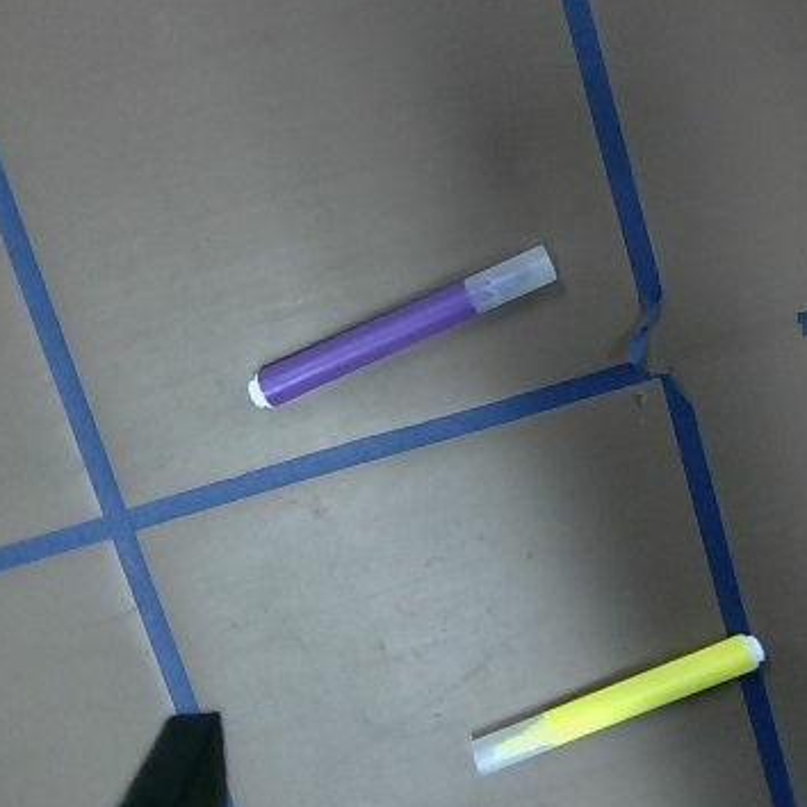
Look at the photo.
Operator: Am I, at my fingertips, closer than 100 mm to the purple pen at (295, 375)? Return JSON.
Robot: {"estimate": false}
